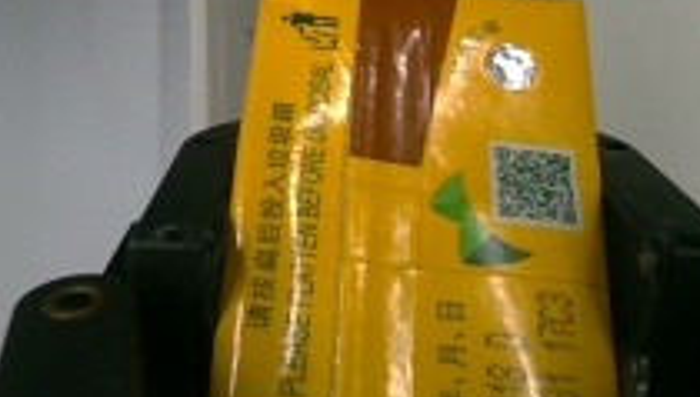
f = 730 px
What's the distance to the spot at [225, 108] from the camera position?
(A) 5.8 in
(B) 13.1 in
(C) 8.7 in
C
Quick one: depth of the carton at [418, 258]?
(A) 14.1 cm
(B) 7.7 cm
B
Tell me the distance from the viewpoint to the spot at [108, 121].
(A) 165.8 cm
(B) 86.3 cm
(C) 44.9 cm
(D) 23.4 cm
D
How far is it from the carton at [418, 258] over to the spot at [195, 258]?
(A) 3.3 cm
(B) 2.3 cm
B
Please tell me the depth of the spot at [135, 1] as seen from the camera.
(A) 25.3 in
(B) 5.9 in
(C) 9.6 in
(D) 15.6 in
C
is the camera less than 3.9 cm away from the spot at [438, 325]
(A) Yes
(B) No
B
